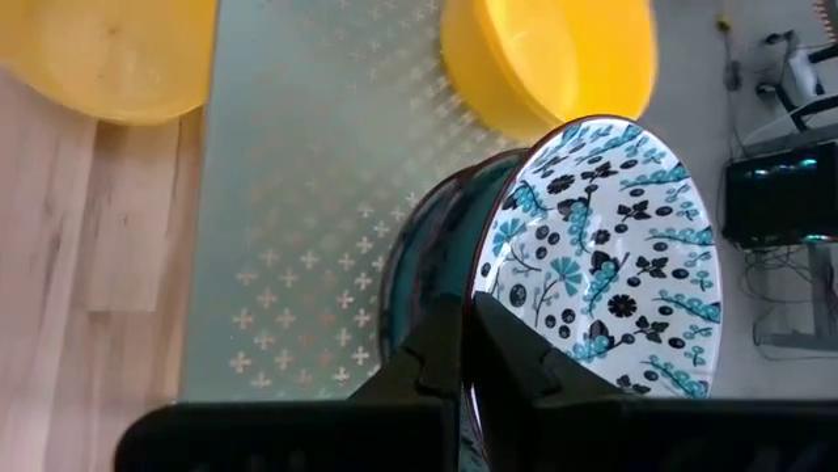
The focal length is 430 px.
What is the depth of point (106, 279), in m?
0.259
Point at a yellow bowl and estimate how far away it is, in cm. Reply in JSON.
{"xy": [551, 59], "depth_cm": 24.3}
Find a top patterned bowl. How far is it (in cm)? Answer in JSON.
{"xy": [595, 261], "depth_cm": 17.1}
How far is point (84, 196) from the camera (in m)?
0.258
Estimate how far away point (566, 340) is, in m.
0.165
